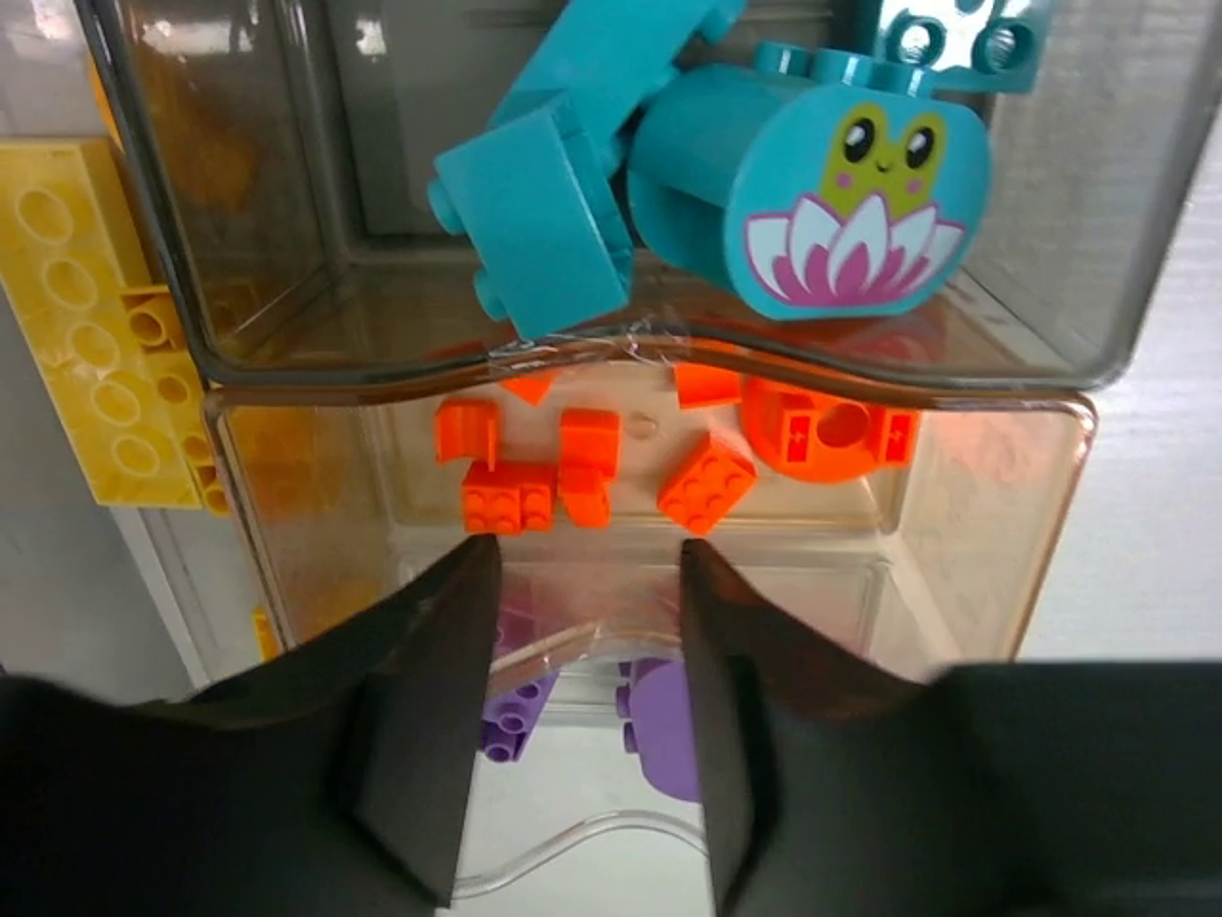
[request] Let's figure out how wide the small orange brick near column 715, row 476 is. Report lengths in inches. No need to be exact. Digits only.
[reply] 1
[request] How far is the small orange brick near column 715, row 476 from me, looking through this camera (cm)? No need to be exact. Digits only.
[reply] 20
